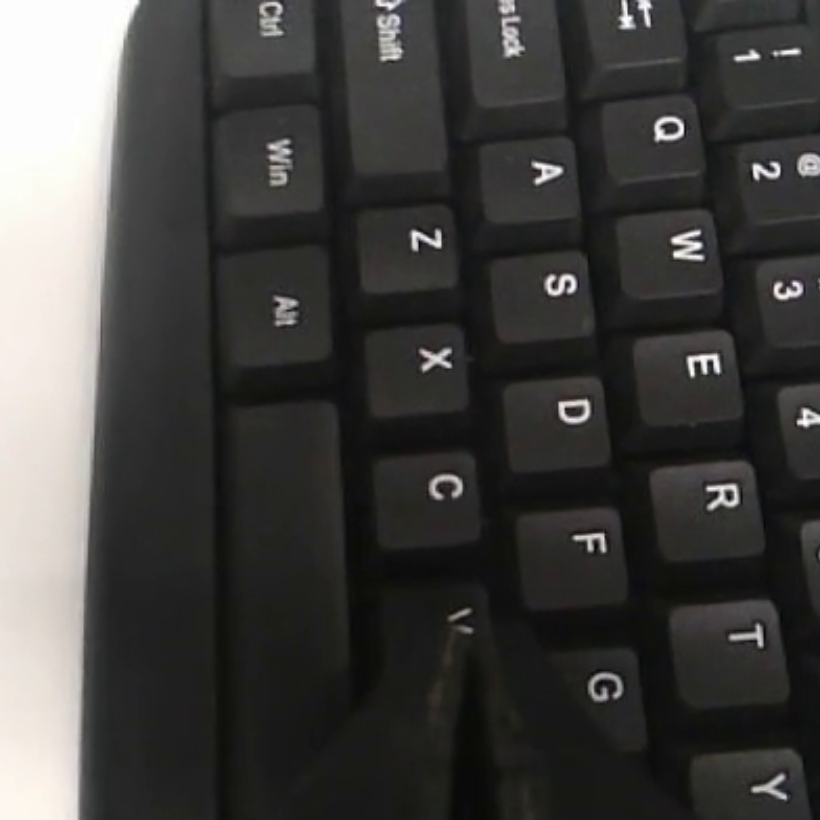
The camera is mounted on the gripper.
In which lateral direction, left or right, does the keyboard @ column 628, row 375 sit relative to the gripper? right
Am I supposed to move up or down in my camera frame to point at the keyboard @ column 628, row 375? up
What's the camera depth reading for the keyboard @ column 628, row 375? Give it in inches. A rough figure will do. 6
